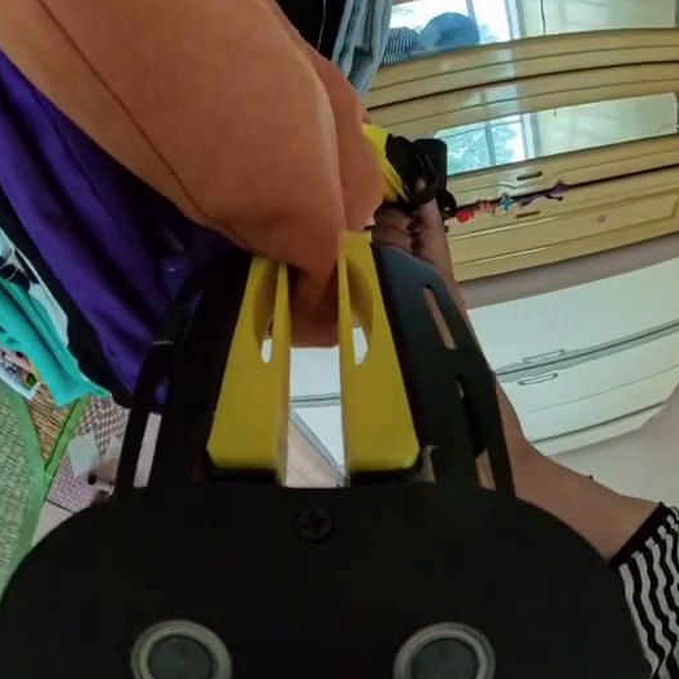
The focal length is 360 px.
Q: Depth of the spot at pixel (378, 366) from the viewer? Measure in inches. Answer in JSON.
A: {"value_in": 3.3}
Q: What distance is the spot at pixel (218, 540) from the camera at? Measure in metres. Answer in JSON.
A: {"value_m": 0.052}
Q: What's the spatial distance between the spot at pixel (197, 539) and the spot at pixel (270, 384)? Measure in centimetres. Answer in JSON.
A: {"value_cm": 3.7}
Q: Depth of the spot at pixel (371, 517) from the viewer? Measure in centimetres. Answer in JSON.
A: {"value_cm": 5.6}
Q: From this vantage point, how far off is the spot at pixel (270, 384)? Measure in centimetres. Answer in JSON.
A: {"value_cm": 8.0}
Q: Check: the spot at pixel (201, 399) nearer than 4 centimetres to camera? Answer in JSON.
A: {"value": false}
